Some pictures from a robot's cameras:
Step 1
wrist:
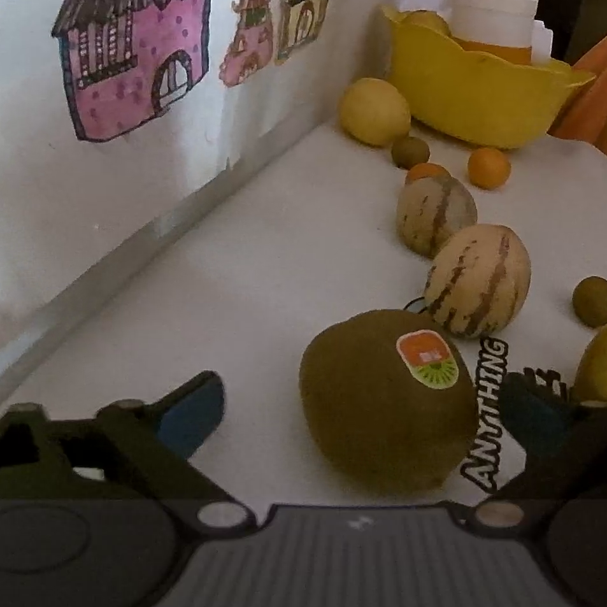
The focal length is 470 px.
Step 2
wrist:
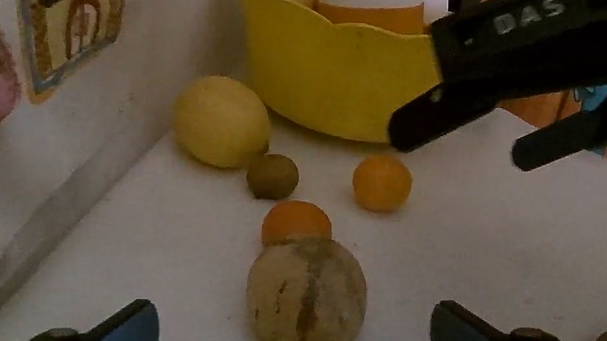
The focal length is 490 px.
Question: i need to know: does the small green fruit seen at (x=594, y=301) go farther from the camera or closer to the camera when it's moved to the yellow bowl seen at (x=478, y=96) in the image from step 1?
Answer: Farther.

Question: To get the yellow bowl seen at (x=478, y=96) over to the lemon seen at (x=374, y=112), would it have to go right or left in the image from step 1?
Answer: Left.

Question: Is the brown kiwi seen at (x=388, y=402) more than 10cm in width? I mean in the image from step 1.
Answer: No.

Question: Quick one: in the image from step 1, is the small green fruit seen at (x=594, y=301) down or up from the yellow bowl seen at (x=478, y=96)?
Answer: Down.

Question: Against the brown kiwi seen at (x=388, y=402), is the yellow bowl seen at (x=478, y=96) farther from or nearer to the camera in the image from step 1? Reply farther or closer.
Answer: Farther.

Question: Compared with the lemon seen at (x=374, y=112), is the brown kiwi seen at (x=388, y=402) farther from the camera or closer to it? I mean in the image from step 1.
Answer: Closer.

